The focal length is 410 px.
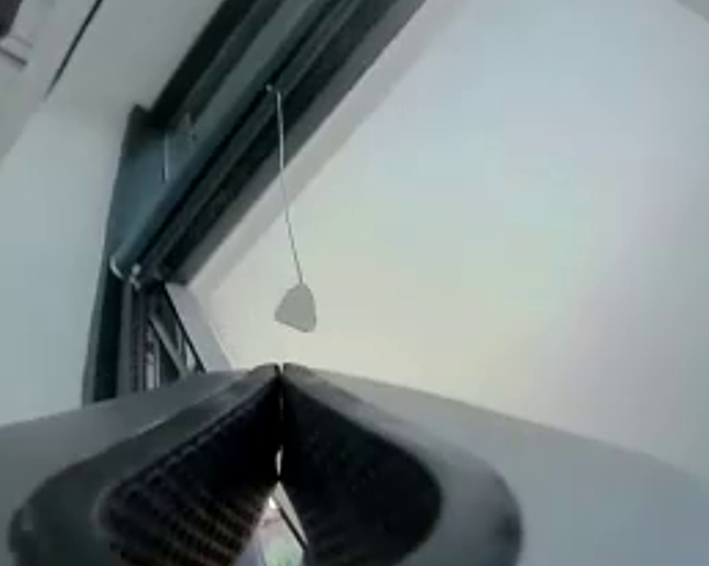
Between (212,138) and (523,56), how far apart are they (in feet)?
1.357

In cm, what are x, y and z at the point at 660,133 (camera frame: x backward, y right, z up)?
(-36.9, 32.0, 13.1)

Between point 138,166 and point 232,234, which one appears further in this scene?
point 138,166

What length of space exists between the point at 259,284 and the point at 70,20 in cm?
100.4

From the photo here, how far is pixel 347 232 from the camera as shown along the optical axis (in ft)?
1.805

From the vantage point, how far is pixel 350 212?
21.50 inches

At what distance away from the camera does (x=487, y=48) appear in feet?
1.453

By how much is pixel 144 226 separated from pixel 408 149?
0.403 meters

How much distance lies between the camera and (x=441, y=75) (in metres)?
0.475

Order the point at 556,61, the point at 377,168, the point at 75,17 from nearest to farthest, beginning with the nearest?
the point at 556,61 → the point at 377,168 → the point at 75,17

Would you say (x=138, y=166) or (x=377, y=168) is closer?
(x=377, y=168)

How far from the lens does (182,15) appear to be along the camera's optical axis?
0.954m

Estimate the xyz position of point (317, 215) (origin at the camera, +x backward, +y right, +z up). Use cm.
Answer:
(-57.0, -5.0, 9.1)

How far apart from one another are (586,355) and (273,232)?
43.1 centimetres

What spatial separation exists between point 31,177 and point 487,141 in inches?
32.54

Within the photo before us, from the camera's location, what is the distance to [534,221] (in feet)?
1.453

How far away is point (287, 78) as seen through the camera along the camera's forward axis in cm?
48.8

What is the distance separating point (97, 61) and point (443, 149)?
3.569 feet

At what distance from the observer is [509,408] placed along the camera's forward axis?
467mm

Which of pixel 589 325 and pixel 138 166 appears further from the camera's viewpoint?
pixel 138 166

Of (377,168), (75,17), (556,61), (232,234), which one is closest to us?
(556,61)

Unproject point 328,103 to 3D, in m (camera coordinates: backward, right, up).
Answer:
(-0.530, -0.032, 0.243)

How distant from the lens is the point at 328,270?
0.567m
